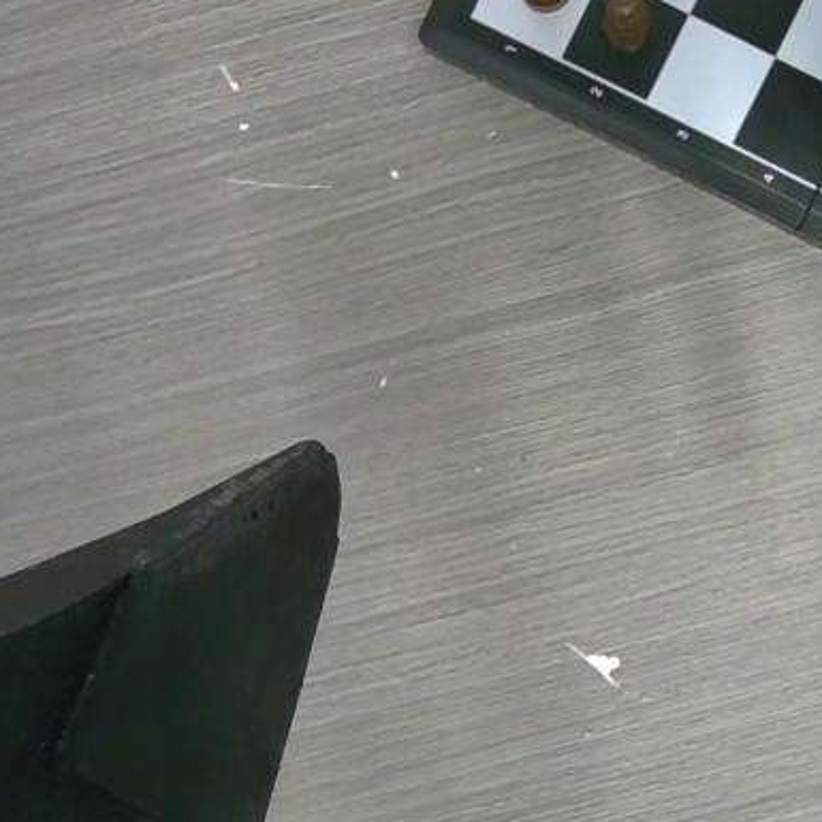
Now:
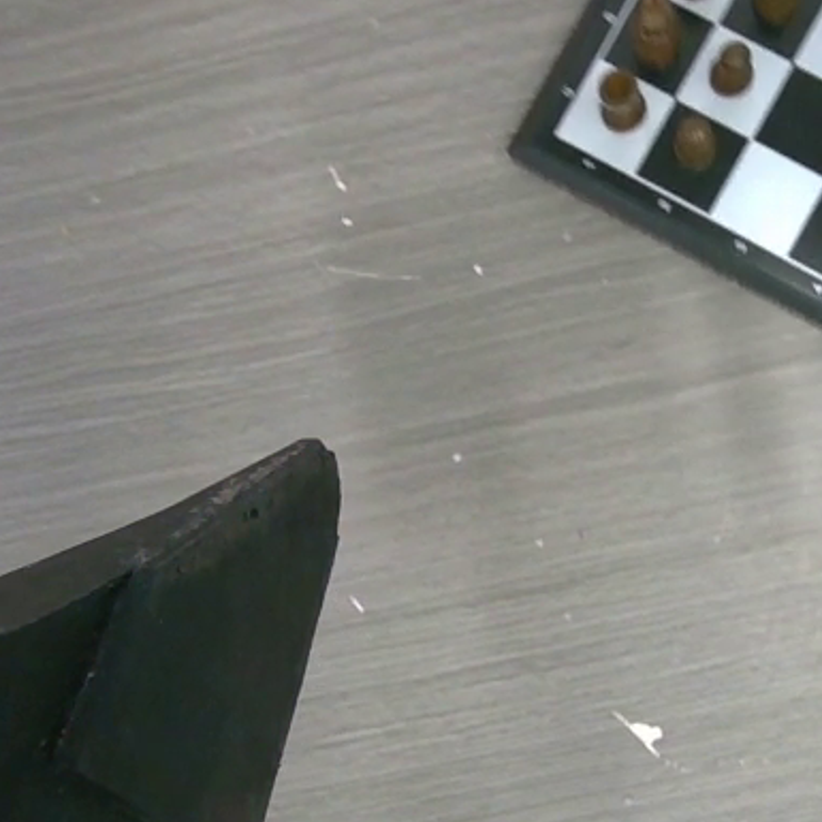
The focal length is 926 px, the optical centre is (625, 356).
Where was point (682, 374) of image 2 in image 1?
[624, 280]
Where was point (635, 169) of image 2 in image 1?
[562, 53]
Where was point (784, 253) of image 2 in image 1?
[730, 140]
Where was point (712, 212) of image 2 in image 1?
[649, 98]
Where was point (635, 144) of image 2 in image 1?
[560, 24]
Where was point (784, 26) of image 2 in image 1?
out of view
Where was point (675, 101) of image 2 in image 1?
out of view
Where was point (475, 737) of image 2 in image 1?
[421, 679]
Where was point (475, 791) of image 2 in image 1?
[424, 734]
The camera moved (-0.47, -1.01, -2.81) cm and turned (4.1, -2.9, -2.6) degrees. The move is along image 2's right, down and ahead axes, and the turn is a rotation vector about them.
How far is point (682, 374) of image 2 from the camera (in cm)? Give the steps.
In image 1: (624, 280)
Lens distortion: small
Corrected for the turn = (624, 280) rotated by (-4.1, 2.9, 2.6) degrees = (673, 347)
Disparity in y = 347 - 374 = -27 px
Pixels from centre = 347 - 356 = -9 px
Depth = (focal length * move down - pixels from centre * move ahead) / disparity = (926 * (-1.01) - (-9) * (-2.81)) / (-27) = (-935.26 - 25.29) / (-27) = -960.55 / (-27) = 35.6 cm
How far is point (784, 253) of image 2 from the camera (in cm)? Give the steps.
In image 1: (730, 140)
Lens distortion: small
Corrected for the turn = (730, 140) rotated by (-4.1, 2.9, 2.6) degrees = (784, 214)
Disparity in y = 214 - 253 = -39 px
Pixels from centre = 214 - 356 = -142 px
Depth = (focal length * move down - pixels from centre * move ahead) / disparity = (926 * (-1.01) - (-142) * (-2.81)) / (-39) = (-935.26 - 399.02) / (-39) = -1334.28 / (-39) = 34.2 cm
